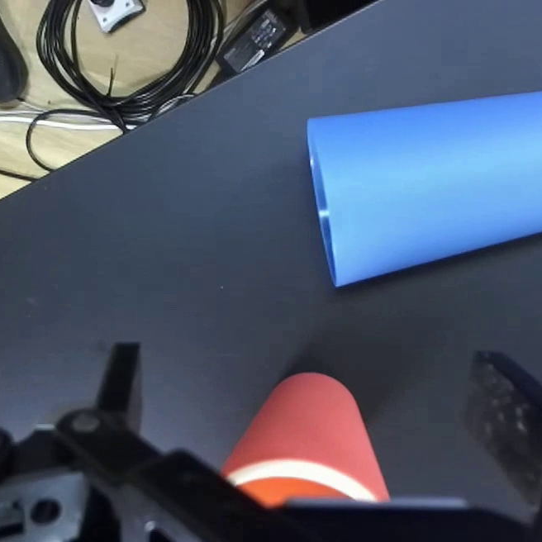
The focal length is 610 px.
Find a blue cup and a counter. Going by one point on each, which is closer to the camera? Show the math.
Blue cup: at (488, 182), depth: about 27.9 cm
Counter: at (157, 272), depth: about 39.7 cm
Comparison: 27.9 < 39.7
Closer to the camera: blue cup
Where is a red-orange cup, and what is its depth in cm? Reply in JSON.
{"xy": [305, 430], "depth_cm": 27.2}
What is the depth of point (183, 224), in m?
0.386
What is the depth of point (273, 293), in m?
0.381
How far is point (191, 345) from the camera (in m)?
0.401
